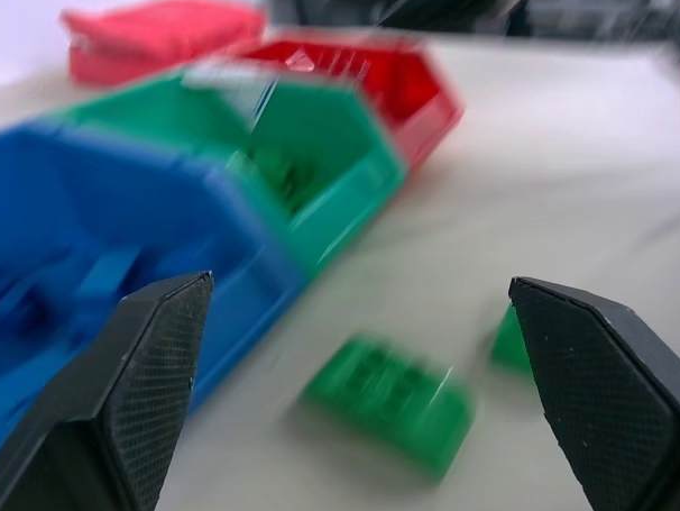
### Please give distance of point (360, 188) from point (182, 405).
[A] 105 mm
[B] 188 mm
[B]

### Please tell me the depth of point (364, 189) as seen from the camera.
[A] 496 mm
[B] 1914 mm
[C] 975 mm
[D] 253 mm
[D]

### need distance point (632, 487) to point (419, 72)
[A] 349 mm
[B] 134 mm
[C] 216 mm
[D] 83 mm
[A]

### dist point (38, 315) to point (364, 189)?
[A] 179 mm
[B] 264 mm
[A]

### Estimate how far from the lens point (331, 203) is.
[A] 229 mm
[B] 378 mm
[A]

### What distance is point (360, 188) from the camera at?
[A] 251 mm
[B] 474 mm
[A]

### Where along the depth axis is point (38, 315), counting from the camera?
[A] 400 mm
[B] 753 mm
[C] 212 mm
[C]

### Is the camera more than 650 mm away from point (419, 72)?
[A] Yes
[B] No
[B]

